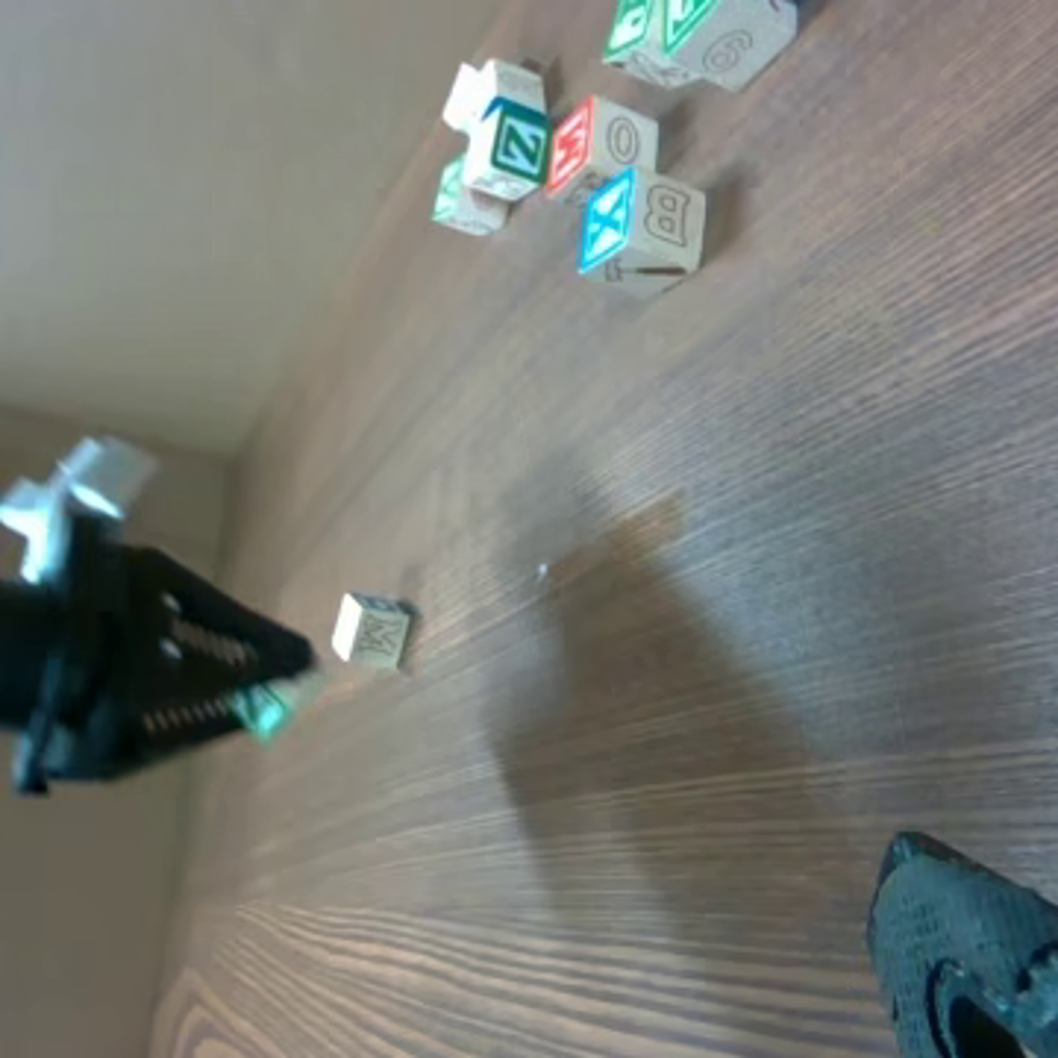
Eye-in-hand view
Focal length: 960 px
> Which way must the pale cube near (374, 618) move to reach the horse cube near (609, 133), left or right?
Right
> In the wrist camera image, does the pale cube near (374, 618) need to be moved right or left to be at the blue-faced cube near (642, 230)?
Right
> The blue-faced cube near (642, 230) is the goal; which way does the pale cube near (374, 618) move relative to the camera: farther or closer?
Closer
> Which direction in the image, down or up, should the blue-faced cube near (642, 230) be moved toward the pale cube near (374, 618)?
Down
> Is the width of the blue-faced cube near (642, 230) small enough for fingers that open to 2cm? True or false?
False
